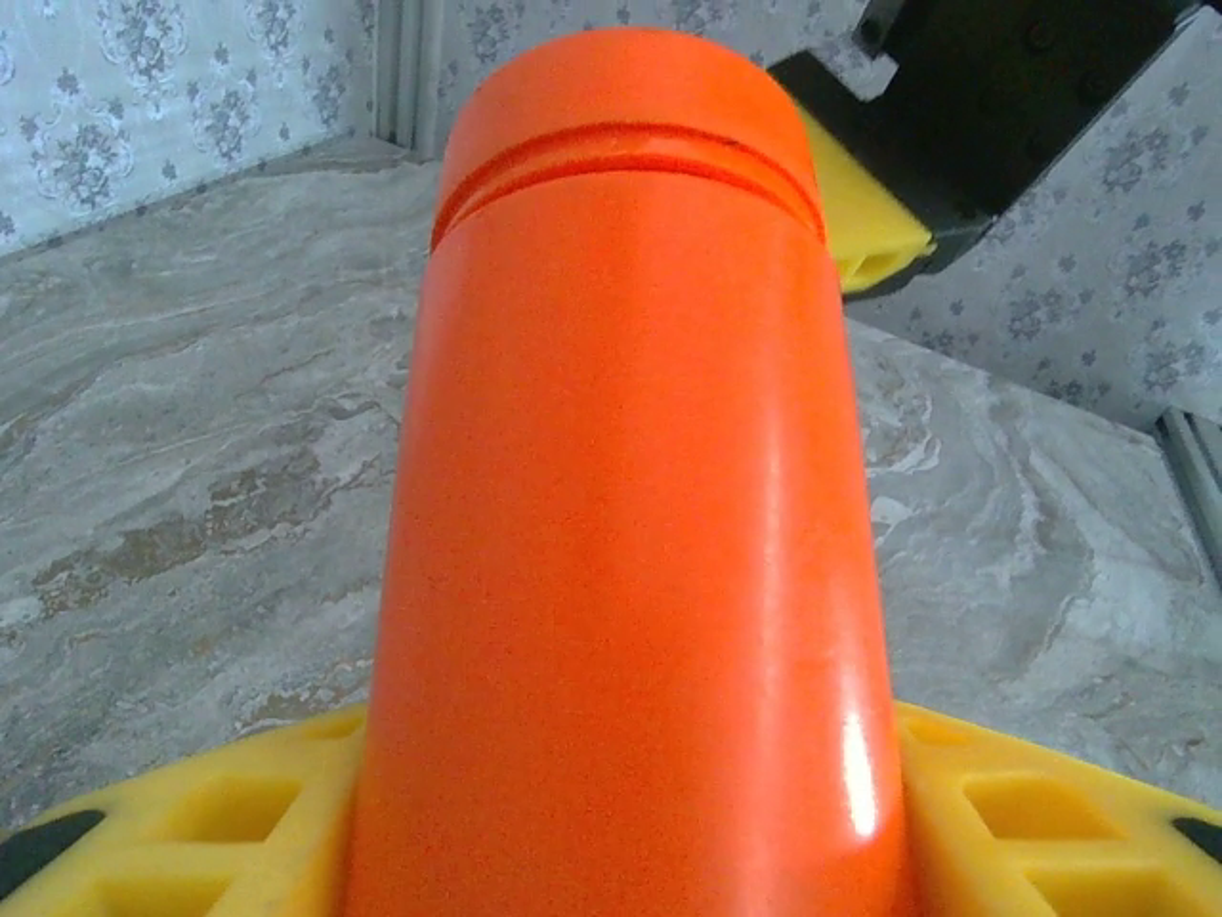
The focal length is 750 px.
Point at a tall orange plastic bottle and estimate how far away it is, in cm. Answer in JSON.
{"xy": [631, 707], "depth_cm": 5.6}
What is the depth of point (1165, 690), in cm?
37.0
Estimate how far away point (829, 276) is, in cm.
8.3
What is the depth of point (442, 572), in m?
0.064
